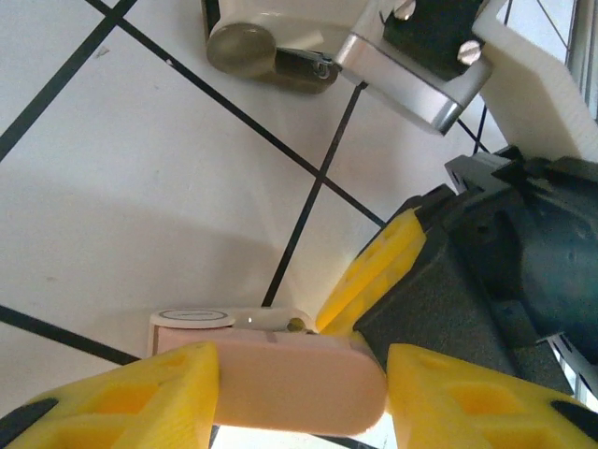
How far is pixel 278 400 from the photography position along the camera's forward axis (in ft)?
0.306

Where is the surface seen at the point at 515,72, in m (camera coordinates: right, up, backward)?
(0.061, 0.043, -0.102)

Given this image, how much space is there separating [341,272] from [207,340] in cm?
8.8

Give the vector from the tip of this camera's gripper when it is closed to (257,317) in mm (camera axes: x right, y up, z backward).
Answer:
(-17, 0, -47)

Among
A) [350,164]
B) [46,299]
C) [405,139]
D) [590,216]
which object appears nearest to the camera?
[590,216]

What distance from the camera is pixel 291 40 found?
0.139 m

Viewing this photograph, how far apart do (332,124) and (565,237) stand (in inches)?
4.39

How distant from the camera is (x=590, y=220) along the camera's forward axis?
0.084 m

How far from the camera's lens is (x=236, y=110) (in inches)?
5.95

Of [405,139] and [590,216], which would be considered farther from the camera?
[405,139]

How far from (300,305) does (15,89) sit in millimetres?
123

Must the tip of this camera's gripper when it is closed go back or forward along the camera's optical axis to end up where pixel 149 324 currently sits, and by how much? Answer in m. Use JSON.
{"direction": "forward", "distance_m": 0.029}

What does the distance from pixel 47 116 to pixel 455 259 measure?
0.422ft

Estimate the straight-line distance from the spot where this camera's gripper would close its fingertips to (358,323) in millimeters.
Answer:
25

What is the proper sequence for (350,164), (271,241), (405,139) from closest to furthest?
1. (271,241)
2. (350,164)
3. (405,139)

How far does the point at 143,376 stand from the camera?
0.073m

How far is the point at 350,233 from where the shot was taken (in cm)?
17.7

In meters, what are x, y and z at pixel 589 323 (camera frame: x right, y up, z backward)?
(0.079, -0.026, -0.099)

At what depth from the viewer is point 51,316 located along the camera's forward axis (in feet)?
0.356

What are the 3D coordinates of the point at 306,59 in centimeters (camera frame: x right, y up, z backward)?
(0.4, 7.0, -15.5)

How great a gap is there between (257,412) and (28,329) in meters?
0.070

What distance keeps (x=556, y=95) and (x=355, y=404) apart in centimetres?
9.9

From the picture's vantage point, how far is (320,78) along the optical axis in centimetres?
16.0

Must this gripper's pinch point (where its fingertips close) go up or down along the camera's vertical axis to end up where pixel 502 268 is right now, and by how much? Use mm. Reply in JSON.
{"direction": "up", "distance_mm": 22}

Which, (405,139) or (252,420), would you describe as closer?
(252,420)

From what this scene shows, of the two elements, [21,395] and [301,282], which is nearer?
[21,395]

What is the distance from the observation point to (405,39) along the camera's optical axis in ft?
0.324
